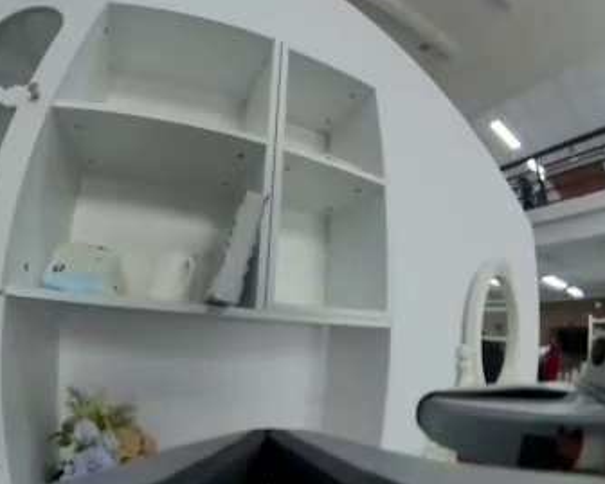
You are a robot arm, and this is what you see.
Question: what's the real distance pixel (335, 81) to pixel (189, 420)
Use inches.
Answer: approx. 38 inches

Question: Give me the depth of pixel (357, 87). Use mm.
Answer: approx. 735 millimetres

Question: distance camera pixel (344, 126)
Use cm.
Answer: approx. 86 centimetres

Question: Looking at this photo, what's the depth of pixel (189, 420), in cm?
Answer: approx. 52 centimetres

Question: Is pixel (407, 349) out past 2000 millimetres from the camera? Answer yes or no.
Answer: no

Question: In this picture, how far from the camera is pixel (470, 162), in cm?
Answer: approx. 151 centimetres

